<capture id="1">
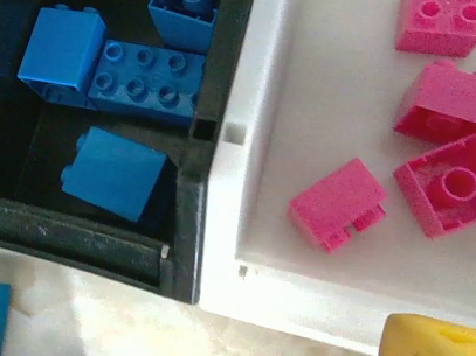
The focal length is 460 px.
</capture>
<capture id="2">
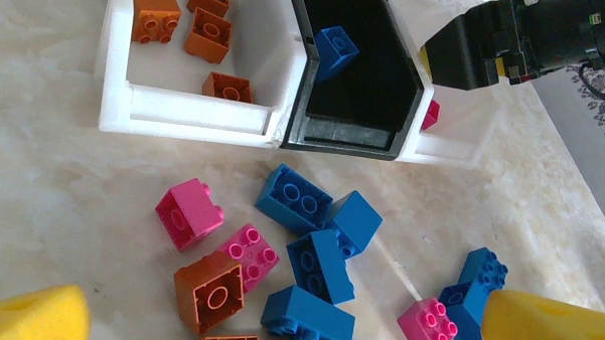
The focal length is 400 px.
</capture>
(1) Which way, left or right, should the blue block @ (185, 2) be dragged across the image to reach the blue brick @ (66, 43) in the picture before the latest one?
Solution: left
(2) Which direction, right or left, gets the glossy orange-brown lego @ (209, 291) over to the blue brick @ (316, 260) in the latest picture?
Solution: right
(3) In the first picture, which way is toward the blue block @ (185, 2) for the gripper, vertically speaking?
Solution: up
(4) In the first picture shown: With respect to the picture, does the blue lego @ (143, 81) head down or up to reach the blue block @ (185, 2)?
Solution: up
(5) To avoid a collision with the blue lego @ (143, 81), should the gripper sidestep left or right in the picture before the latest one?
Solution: right
